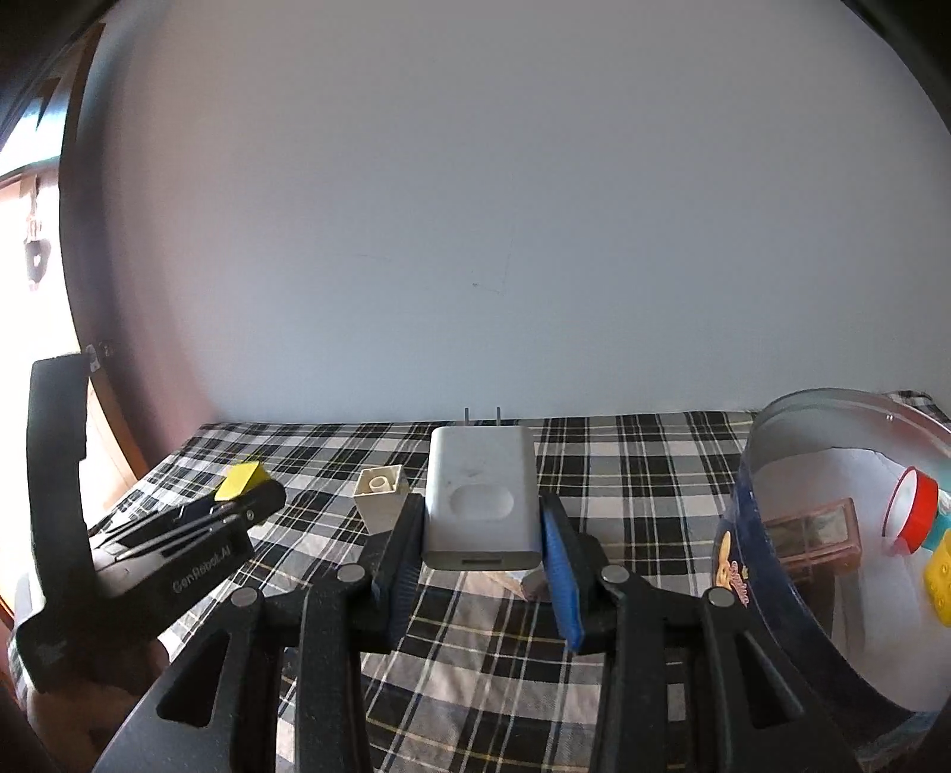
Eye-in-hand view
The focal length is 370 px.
Which lies at the greater depth: the plaid cloth or the white charger located at (483, 524)?
[a] the plaid cloth
[b] the white charger
a

What does the white charger located at (483, 524) measure across?
[a] 1 centimeter
[b] 3 centimeters
[c] 2 centimeters
b

